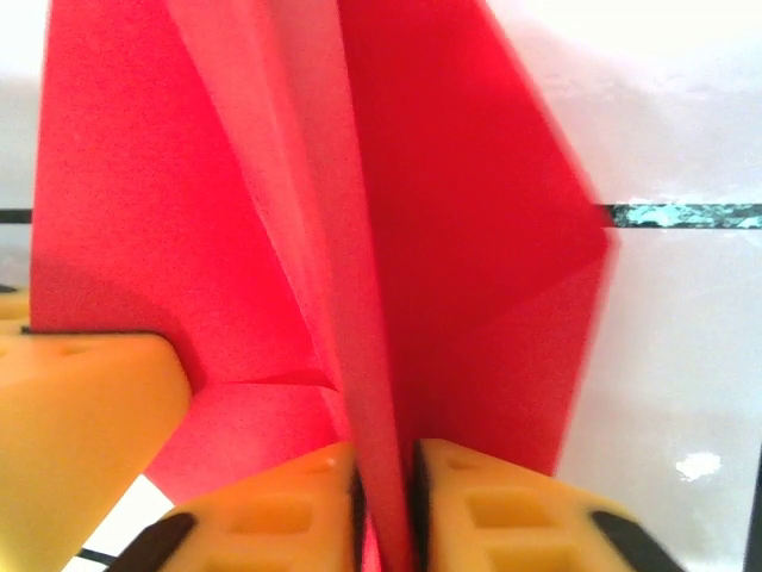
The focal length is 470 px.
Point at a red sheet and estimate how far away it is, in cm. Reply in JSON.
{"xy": [223, 142], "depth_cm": 9.2}
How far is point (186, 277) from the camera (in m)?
0.101
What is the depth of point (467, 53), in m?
0.079
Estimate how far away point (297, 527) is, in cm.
6.9
